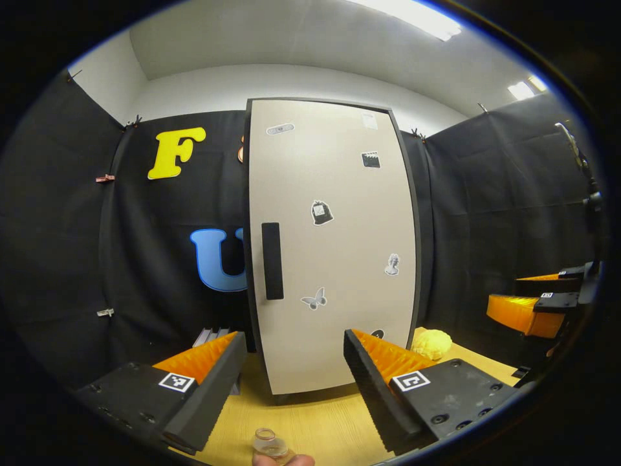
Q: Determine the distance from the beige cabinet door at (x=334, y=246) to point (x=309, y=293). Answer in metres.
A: 0.116 m.
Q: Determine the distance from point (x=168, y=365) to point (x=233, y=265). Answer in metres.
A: 0.774 m.
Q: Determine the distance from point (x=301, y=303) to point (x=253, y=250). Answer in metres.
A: 0.150 m.
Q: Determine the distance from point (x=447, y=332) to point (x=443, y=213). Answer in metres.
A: 0.911 m.
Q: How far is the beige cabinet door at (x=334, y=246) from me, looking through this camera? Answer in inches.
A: 15.8 in.
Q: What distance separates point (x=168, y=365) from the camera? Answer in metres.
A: 0.073 m.
